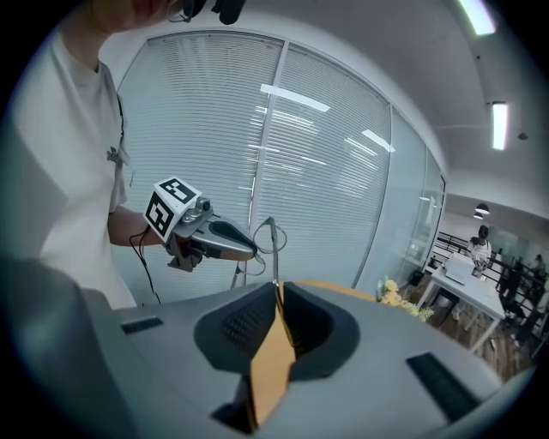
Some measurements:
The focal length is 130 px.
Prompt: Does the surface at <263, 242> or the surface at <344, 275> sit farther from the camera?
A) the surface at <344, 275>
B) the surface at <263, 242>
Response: A

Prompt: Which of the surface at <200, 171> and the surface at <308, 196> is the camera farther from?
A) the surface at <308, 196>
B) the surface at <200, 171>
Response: A

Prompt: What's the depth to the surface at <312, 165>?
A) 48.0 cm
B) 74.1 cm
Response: B

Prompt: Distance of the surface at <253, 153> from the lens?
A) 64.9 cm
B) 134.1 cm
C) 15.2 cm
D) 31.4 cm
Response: A

